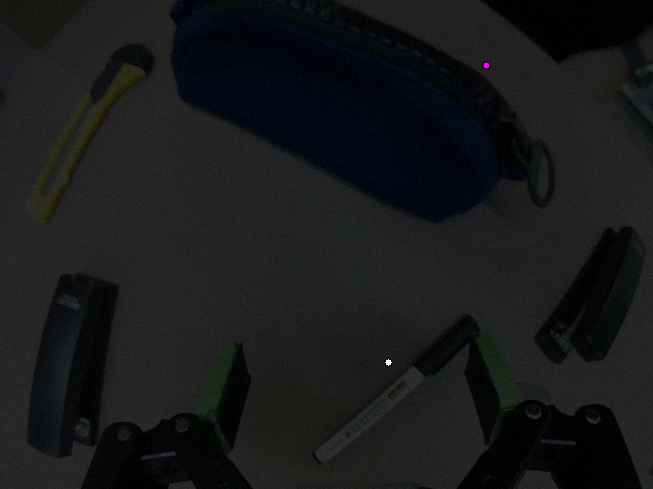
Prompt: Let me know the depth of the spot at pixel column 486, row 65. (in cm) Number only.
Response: 27.5

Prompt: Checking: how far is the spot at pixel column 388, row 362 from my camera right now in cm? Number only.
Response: 24.5

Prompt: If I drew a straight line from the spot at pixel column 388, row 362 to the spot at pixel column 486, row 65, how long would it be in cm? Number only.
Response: 23.8

